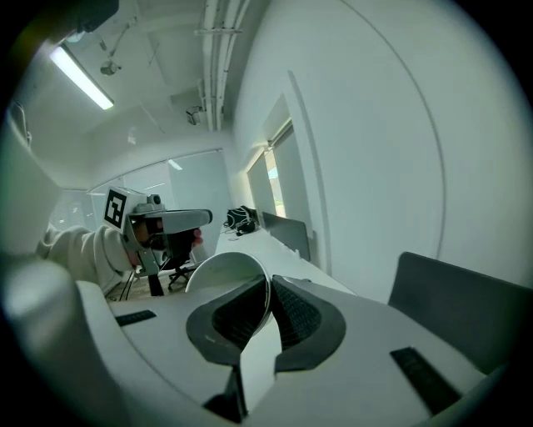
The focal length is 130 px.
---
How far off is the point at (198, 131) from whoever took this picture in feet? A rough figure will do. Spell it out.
seven feet
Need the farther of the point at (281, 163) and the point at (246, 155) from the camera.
the point at (246, 155)
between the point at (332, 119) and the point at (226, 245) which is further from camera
the point at (226, 245)
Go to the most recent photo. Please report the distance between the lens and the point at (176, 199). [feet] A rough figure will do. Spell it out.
seven feet
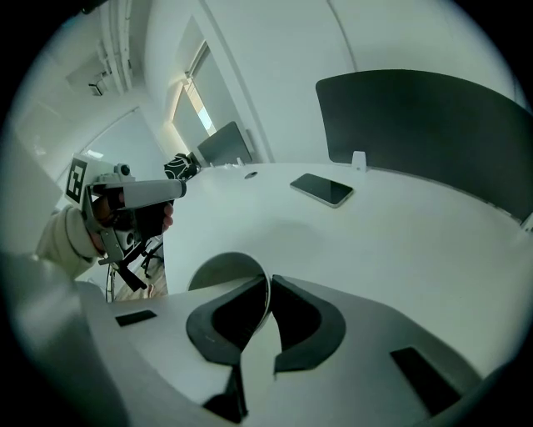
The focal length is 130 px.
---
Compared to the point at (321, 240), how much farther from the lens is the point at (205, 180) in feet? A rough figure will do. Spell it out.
two feet
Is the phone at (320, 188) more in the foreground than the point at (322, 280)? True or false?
false
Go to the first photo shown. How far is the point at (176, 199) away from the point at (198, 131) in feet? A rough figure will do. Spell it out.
five feet
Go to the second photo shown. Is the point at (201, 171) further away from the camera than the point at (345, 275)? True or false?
true
